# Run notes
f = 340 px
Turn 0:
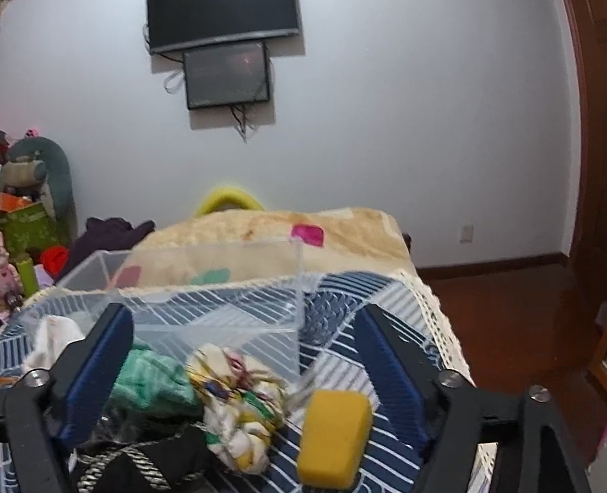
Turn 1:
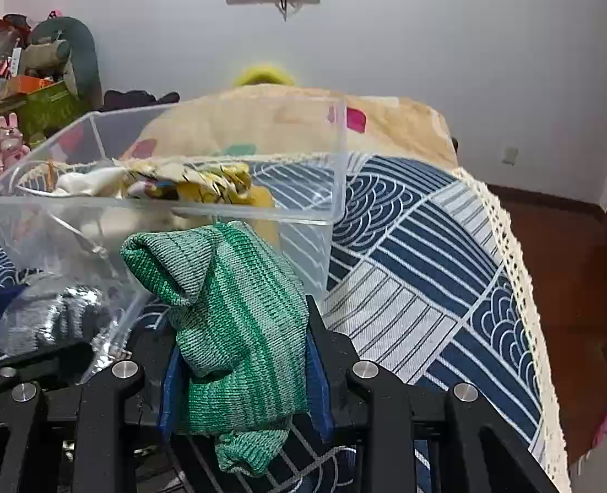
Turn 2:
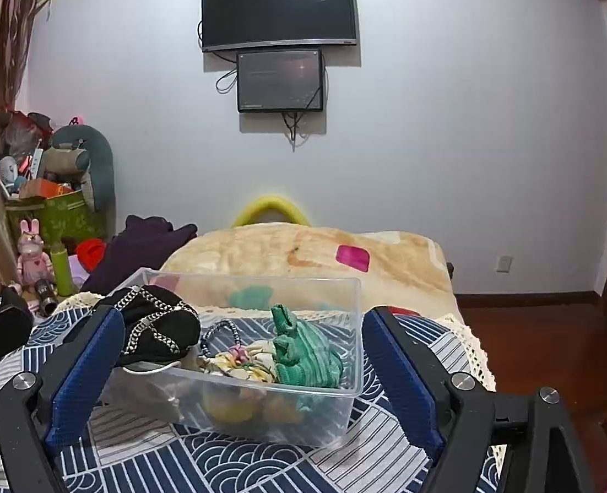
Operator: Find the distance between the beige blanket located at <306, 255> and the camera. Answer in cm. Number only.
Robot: 82
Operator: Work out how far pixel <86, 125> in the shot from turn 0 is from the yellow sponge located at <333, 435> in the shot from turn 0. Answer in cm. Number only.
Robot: 188
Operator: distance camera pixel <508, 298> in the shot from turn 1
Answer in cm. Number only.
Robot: 18
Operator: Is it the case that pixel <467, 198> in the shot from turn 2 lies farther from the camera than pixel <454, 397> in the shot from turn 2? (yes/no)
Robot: Yes
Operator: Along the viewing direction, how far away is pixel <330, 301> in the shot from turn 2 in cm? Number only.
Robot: 36
